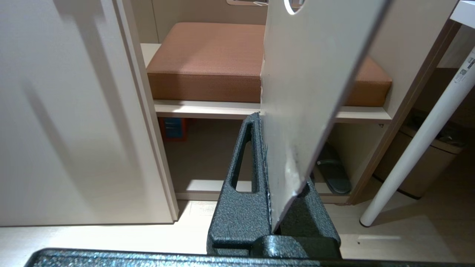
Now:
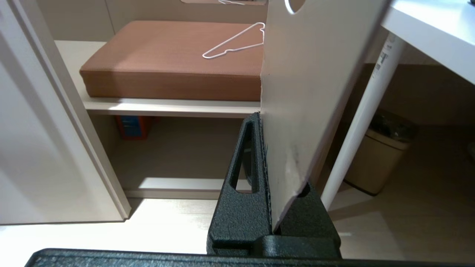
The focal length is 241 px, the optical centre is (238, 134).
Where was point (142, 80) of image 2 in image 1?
[207, 83]
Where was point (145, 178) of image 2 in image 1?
[191, 180]
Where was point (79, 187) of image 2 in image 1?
[137, 190]
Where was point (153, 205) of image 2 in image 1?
[197, 207]
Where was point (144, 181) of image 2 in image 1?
[191, 183]
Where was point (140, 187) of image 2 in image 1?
[187, 189]
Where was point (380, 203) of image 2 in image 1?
[424, 206]
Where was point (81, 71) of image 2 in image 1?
[147, 73]
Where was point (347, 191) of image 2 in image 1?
hidden
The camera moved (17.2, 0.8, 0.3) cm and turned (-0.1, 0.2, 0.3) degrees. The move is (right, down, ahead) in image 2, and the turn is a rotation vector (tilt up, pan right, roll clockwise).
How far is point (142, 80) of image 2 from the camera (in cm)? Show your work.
Match in image 1: (207, 83)
Lens distortion: small
Without the rotation = (207, 83) rotated by (0.1, -0.2, -0.3) degrees = (206, 83)
Shift in x = 206 - 142 = 64 px
Pixels from centre = 206 - 238 = -32 px
Depth = (focal length × move right - pixels from centre × move ahead) / shift = (241 × 17.2 - (-32) × 0.3) / 64 = (4145.2 - (-9.6)) / 64 = 4154.8 / 64 = 64.9 cm
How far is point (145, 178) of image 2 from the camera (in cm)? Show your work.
Match in image 1: (191, 180)
Lens distortion: small
Without the rotation = (191, 180) rotated by (0.1, -0.2, -0.3) degrees = (190, 180)
Shift in x = 190 - 145 = 45 px
Pixels from centre = 190 - 238 = -48 px
Depth = (focal length × move right - pixels from centre × move ahead) / shift = (241 × 17.2 - (-48) × 0.3) / 45 = (4145.2 - (-14.4)) / 45 = 4159.6 / 45 = 92.4 cm
